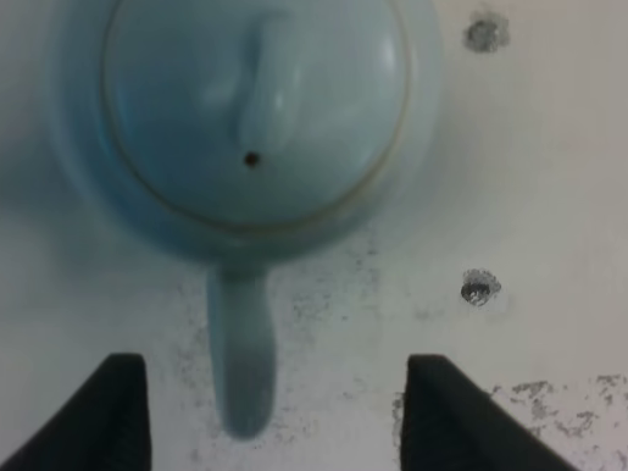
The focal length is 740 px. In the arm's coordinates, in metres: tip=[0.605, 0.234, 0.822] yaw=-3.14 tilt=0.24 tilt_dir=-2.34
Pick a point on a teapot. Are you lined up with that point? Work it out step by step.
Teapot: pixel (255, 86)
Spot straight below the gripper: (269, 351)
Error right in the image ≈ -0.005 m
Error up in the image ≈ 0.050 m
Image right, in the arm's axes = (cos(yaw), sin(yaw)) = (cos(-3.14), sin(-3.14)) = (-1.000, -0.002)
Image up, in the arm's axes = (-sin(yaw), cos(yaw)) = (0.002, -1.000)
Move = error right * image right + error up * image up = -0.005 * (-1.000, -0.002) + 0.050 * (0.002, -1.000) = (0.005, -0.050) m
Target = tip + move = (0.605, 0.234) + (0.005, -0.050) = (0.610, 0.184) m
Length of the move = sqrt(0.005^2 + (-0.050)^2) = 0.050 m
Lined up (within 0.02 m)? 0.050 >= 0.02, so no
